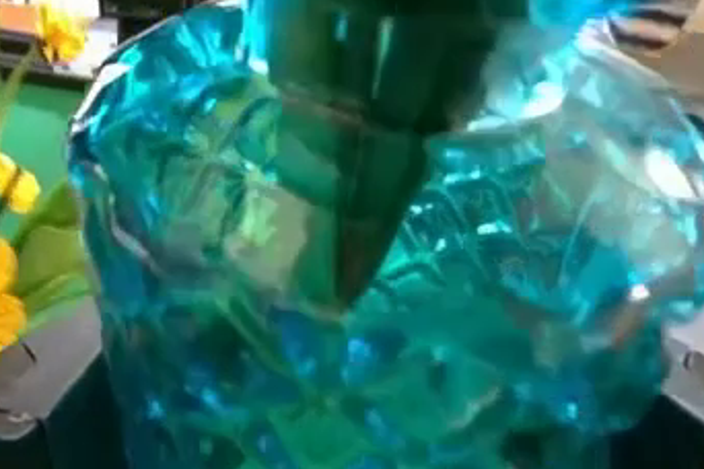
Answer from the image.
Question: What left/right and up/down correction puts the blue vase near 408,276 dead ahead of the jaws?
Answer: It needs 0.2 centimetres right and 2.7 centimetres up.

